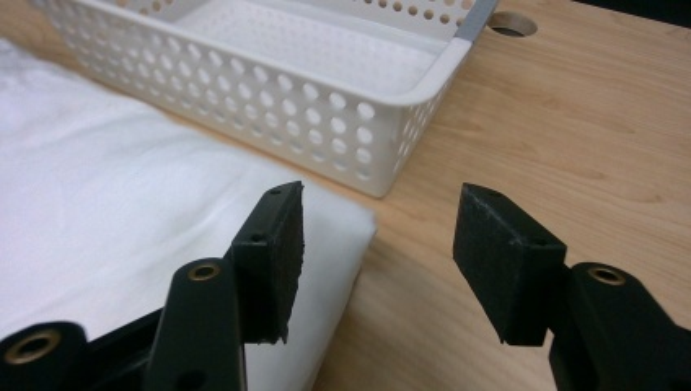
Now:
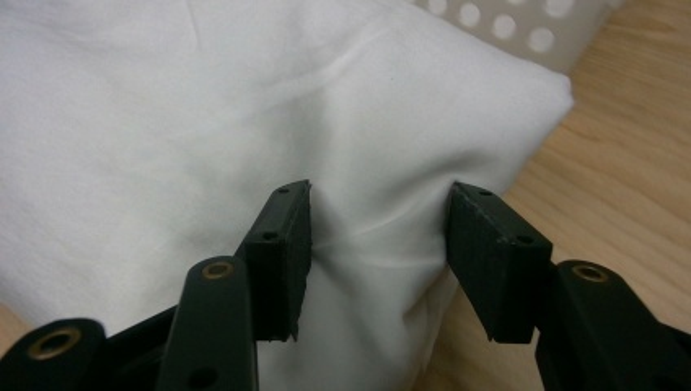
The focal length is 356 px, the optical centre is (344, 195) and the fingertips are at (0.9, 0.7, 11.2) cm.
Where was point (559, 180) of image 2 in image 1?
[395, 253]
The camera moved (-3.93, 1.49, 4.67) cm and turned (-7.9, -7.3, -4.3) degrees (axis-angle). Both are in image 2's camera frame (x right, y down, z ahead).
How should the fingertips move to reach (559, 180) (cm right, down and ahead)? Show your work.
In image 1: (395, 253)
Lens distortion: small
Without the rotation = (395, 253) rotated by (7.9, 7.3, 4.3) degrees = (439, 210)
Disparity in x = 439 - 559 = -120 px
Pixels from centre = 439 - 344 = 95 px
Depth = (focal length × move right - pixels from centre × move ahead) / disparity = (356 × (-3.93) - 95 × 4.67) / (-120) = (-1399.08 - 443.65) / (-120) = -1842.73 / (-120) = 15.4 cm
Right of the camera = (x - centre x) × depth / focal length = (559 - 344) × 15.4 / 356 = 9.3 cm
Down from the camera = (y - centre y) × depth / focal length = (180 - 195) × 15.4 / 356 = -0.6 cm
From the fingertips = (right, down, depth) - fingertips = (9.3, -0.6, 15.4) - (0.9, 0.7, 11.2) = (8.4, -1.3, 4.2) cm
Between the fingers? no
